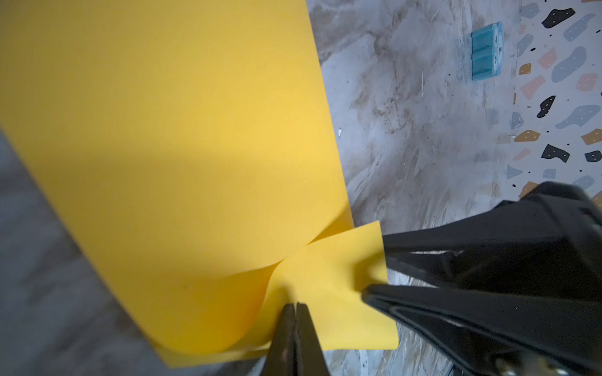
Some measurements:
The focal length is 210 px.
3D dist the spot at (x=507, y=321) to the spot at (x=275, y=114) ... 11.2 cm
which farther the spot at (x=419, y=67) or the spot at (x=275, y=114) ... the spot at (x=419, y=67)
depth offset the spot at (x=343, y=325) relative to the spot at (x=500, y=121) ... -27.2 cm
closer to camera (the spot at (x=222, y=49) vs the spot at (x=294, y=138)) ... the spot at (x=222, y=49)
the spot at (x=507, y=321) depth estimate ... 7.6 cm
